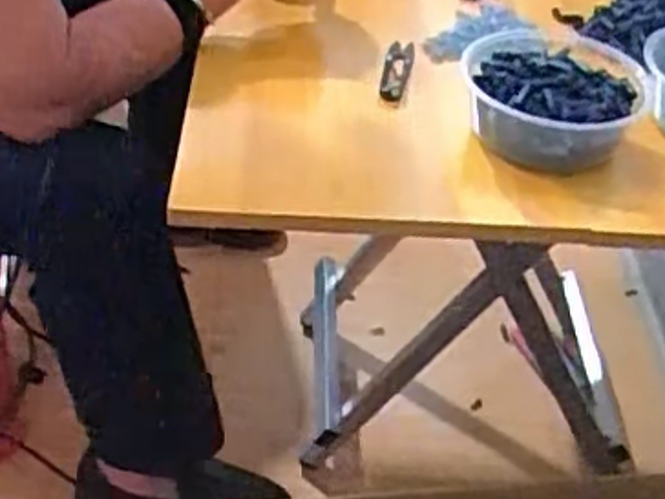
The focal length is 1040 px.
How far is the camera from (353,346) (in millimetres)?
1411

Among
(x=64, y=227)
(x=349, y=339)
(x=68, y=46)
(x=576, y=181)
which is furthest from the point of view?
(x=349, y=339)

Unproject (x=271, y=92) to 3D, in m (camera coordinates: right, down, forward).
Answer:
(-0.055, -0.141, 0.931)

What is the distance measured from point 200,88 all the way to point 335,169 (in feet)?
0.460

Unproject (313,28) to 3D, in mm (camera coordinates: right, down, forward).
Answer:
(-19, -218, 1020)

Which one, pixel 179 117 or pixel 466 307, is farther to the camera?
pixel 466 307

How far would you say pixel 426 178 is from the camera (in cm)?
87.8

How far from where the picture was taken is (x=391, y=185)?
89.0 centimetres

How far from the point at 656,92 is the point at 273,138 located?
1.058ft

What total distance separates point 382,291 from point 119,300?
45.2 centimetres

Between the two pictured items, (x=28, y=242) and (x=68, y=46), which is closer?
(x=68, y=46)

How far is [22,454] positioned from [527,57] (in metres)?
0.666

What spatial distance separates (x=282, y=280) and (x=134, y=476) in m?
0.396

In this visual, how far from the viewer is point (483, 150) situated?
2.737ft

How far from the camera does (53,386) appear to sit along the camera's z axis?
1087 millimetres

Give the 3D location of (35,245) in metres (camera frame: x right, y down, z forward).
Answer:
(-0.293, -0.004, 1.027)

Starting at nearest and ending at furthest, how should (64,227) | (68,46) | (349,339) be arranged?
(68,46)
(64,227)
(349,339)

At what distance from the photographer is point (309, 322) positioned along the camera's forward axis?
1.371 meters

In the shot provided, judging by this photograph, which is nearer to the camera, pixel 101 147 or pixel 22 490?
pixel 101 147

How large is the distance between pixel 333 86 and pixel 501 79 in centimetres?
15.5

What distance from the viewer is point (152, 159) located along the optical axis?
97.1 cm

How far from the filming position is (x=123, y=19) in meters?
0.897

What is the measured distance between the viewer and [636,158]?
0.803m
